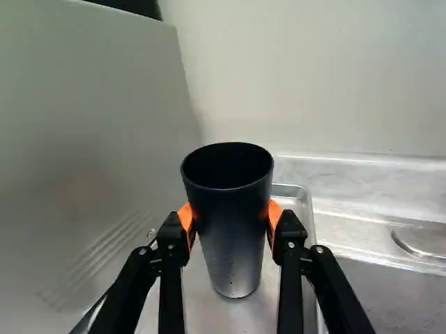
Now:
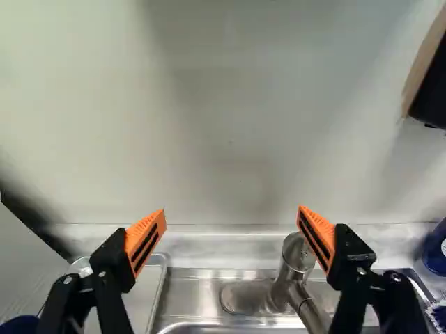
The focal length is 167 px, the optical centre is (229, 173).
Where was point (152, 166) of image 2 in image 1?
[336, 55]
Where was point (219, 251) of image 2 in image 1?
[380, 190]
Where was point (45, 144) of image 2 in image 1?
[233, 38]
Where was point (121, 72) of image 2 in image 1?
out of view
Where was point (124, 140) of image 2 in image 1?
[319, 20]
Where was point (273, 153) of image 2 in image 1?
out of view
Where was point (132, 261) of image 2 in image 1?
on the gripper
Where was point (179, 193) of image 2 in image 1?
[353, 97]
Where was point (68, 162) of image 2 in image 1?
[245, 60]
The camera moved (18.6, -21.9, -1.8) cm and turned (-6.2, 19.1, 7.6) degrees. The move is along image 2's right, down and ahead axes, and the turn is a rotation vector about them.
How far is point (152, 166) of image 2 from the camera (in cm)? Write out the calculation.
Same point in image 1: (336, 55)
Lens distortion: small
Without the rotation = (336, 55) rotated by (6.2, -19.1, -7.6) degrees = (259, 34)
Shift in y = 34 − 166 = -132 px
Pixels from centre = 34 − 173 = -139 px
Depth = (focal length × move down − pixels from centre × move ahead) / shift = (167 × (-21.9) − (-139) × (-1.8)) / (-132) = (-3657.3 − 250.2) / (-132) = -3907.5 / (-132) = 29.6 cm
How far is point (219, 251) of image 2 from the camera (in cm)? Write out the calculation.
Same point in image 1: (380, 190)
Lens distortion: small
Without the rotation = (380, 190) rotated by (6.2, -19.1, -7.6) degrees = (300, 157)
Shift in y = 157 − 251 = -94 px
Pixels from centre = 157 − 173 = -16 px
Depth = (focal length × move down − pixels from centre × move ahead) / shift = (167 × (-21.9) − (-16) × (-1.8)) / (-94) = (-3657.3 − 28.8) / (-94) = -3686.1 / (-94) = 39.2 cm
